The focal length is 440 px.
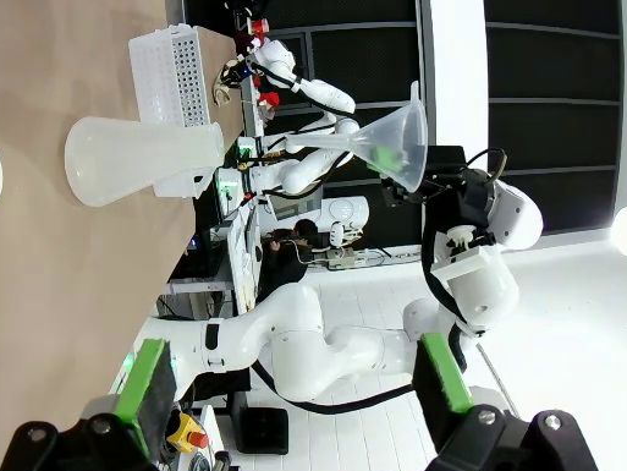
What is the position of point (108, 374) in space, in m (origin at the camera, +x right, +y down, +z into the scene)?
(-0.244, 0.169, 0.472)

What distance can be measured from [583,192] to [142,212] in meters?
5.652

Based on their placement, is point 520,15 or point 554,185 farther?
point 554,185

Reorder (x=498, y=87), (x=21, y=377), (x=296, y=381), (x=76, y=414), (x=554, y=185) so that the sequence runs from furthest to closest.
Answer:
(x=554, y=185)
(x=498, y=87)
(x=296, y=381)
(x=76, y=414)
(x=21, y=377)

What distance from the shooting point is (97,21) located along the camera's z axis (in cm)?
48.5

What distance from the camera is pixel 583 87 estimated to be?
14.285ft

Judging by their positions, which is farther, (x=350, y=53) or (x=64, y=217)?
(x=350, y=53)

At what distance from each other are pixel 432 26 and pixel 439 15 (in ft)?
0.462

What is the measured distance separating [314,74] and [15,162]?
4.428 metres

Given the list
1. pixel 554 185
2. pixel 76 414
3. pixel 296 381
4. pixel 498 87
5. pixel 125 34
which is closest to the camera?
pixel 76 414

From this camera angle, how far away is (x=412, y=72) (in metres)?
4.425

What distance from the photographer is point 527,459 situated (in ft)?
0.309

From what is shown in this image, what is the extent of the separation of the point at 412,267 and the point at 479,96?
205.9cm

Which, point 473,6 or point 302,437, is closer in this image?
point 302,437

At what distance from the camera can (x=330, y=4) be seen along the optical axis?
414.0 cm

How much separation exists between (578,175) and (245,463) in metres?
4.855

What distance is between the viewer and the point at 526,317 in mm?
3882

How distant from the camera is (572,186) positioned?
4841 millimetres

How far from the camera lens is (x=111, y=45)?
1.770 feet

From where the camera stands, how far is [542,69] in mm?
4238

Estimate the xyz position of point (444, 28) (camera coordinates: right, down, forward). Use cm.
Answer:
(131.8, -204.0, 394.2)

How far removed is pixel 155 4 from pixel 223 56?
145.8 centimetres

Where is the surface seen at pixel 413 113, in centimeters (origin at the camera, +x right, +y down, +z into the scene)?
(10.3, -12.4, 43.3)
